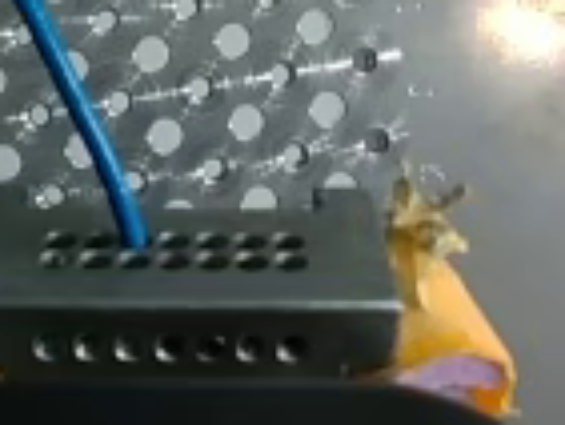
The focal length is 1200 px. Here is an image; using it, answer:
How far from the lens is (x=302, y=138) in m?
0.323

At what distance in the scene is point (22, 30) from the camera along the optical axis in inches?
11.64

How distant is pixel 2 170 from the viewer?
298 millimetres

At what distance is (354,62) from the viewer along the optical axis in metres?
0.322

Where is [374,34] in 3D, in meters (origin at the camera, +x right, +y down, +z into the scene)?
(0.024, -0.047, 0.321)

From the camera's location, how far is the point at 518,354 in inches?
13.24

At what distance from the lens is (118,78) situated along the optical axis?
12.39 inches

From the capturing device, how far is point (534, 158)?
330 millimetres

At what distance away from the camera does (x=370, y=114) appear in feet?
1.063

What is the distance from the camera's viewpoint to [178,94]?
0.317 m
